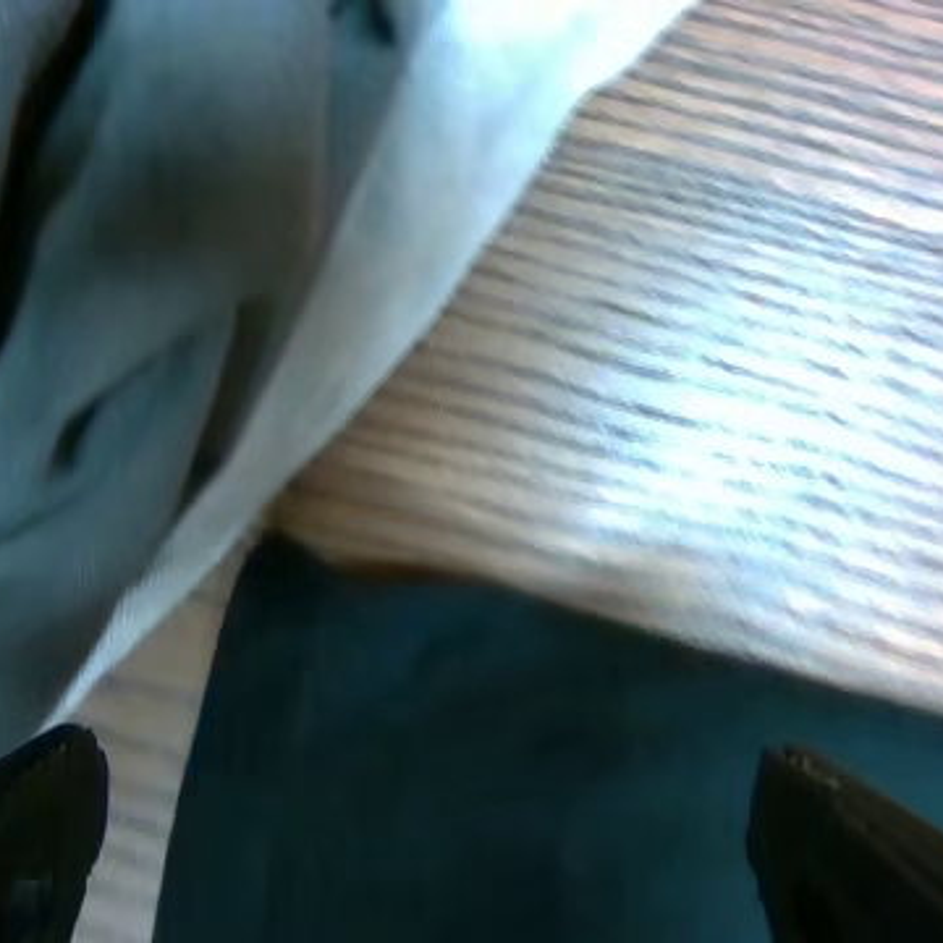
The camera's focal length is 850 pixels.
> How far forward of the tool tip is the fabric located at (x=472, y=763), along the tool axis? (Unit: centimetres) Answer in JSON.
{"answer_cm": 3.6}
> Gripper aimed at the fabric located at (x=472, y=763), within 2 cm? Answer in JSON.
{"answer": false}
